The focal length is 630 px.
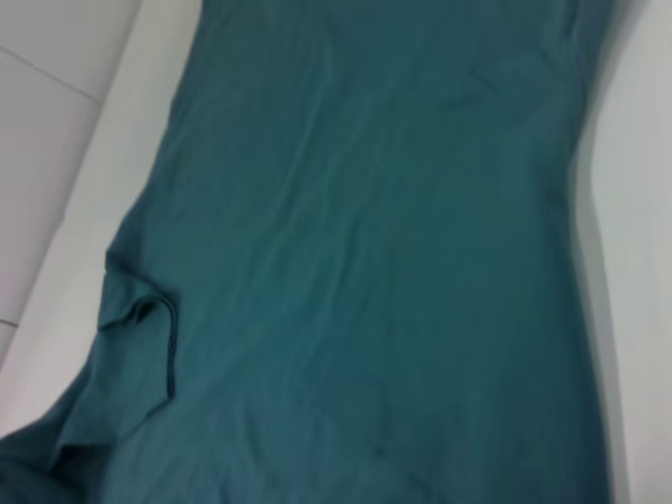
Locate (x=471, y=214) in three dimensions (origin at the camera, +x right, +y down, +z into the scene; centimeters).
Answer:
(6.1, -1.9, 30.1)

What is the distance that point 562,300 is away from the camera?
10.60 inches

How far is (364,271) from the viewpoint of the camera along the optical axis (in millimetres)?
348

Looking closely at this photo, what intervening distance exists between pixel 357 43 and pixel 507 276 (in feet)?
0.810

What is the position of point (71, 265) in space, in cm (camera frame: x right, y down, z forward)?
(-33.9, 1.3, 80.5)

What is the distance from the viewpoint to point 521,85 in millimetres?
306

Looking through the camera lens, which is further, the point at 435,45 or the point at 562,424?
the point at 435,45

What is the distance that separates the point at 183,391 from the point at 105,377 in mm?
129

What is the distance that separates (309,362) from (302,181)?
0.440 feet

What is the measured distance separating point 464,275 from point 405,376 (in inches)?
2.23

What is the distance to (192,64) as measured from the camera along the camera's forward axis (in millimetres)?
739

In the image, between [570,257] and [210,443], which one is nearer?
[570,257]

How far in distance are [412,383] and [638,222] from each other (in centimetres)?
12.2

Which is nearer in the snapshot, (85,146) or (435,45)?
(435,45)

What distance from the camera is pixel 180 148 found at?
0.652 m

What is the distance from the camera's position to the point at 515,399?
0.864 ft

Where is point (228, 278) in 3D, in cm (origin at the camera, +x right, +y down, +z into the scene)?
(-8.2, 1.7, 46.0)

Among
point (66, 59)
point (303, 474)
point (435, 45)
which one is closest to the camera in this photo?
point (303, 474)

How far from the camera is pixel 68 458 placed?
21.19 inches

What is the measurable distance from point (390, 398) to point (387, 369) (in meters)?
0.015

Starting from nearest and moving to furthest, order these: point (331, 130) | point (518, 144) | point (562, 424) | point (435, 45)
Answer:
1. point (562, 424)
2. point (518, 144)
3. point (435, 45)
4. point (331, 130)

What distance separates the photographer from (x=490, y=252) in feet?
0.954

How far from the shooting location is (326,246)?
0.382 m
